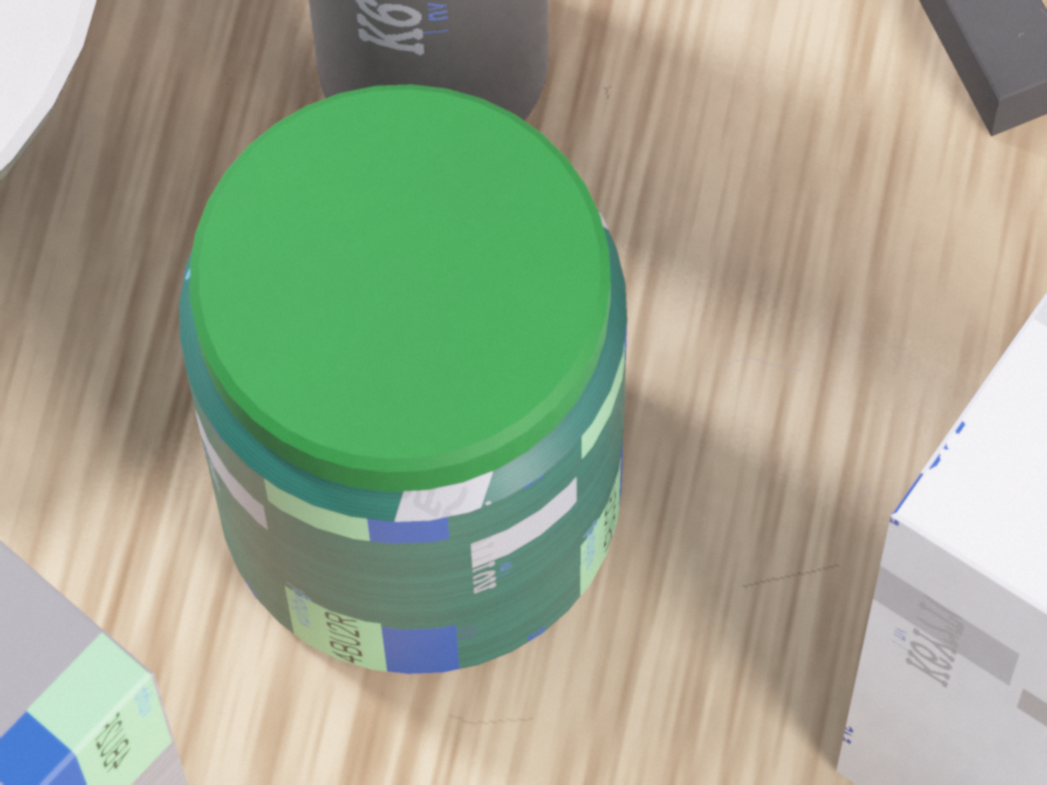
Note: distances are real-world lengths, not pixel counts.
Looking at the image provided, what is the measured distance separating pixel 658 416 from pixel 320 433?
0.490 ft

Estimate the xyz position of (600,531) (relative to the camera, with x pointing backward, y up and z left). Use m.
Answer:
(-0.885, -0.030, -0.016)

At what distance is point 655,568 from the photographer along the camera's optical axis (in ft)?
2.992

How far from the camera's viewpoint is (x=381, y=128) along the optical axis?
0.816 m

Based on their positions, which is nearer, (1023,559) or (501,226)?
(1023,559)

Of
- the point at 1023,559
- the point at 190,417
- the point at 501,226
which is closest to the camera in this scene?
the point at 1023,559

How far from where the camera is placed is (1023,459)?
29.38 inches

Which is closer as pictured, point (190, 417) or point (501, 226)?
point (501, 226)

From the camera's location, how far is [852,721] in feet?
2.814

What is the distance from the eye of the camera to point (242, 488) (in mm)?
832

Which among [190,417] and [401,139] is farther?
[190,417]

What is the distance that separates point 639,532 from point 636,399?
3.1 centimetres

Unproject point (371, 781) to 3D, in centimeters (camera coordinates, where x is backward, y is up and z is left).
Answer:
(-89.5, -8.4, 3.3)

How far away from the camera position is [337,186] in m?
0.812

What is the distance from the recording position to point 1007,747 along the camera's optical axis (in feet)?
2.658

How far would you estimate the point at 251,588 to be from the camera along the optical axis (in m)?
0.901

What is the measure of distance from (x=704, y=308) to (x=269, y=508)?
0.482ft

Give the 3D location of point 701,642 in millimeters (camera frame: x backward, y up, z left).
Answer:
(-906, -54, -39)

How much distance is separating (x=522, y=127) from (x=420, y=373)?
0.055 meters

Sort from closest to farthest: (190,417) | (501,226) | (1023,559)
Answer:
(1023,559)
(501,226)
(190,417)

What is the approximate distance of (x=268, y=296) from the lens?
803 mm

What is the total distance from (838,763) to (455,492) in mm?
130

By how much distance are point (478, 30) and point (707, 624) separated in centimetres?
13.9
